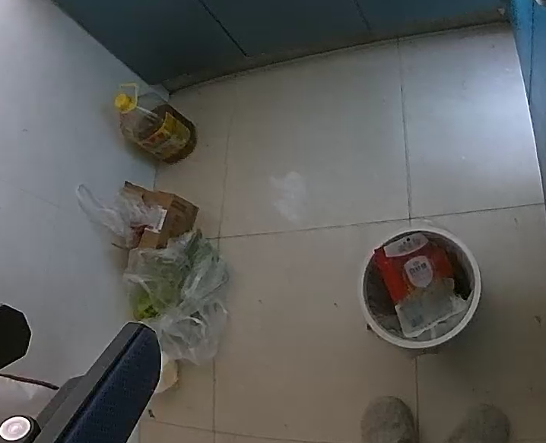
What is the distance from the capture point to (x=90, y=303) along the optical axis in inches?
50.28

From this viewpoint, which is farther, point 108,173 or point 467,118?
point 108,173

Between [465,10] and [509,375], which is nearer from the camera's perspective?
[509,375]

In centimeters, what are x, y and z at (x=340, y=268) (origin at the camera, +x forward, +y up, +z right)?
(123.0, -12.4, 17.5)

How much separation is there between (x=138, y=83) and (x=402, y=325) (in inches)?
47.78

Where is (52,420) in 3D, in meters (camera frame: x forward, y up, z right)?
(0.080, -0.039, -0.045)

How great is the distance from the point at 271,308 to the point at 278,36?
2.613ft

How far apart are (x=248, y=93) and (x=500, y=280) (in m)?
0.992

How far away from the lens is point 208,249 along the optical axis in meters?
1.390

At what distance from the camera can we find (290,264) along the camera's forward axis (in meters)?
1.300

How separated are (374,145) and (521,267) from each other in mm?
524

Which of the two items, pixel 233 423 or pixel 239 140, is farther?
pixel 239 140

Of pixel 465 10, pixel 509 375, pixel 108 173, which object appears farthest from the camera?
pixel 108 173

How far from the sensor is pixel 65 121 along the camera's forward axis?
1.253 meters

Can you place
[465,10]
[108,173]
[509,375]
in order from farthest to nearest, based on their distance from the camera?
[108,173], [465,10], [509,375]

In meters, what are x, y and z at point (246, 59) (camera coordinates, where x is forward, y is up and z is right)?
(1.481, 0.523, -0.096)

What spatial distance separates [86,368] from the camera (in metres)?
1.215

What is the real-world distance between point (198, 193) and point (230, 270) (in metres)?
0.288

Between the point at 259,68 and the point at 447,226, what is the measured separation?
2.752 ft

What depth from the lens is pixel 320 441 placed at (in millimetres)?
1127

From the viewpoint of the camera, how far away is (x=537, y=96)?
817 mm

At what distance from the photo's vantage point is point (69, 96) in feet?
4.184

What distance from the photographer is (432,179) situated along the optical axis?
3.865 feet
